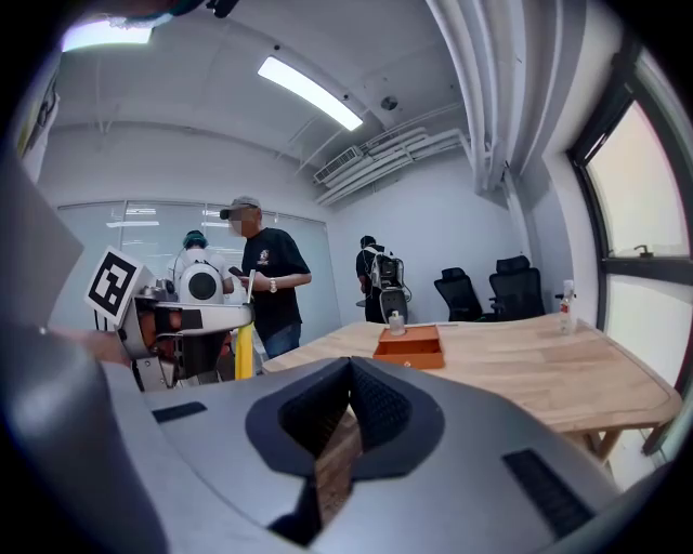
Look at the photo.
[request] depth of pixel <319, 311>
Report lengths in m.
[reply] The estimated depth of pixel <319, 311> from the camera is 2.85 m.
[request] Ranking pixel <303, 211> and pixel <245, 189> by distance from the camera, which comes out farther?
[reply] Between pixel <303, 211> and pixel <245, 189>, the more distant from the lens is pixel <303, 211>.
[request] What's the straight distance from pixel <303, 211> over to pixel <273, 137>? Report lengths in m.
[reply] distance from pixel <303, 211> to pixel <273, 137> is roughly 1.34 m
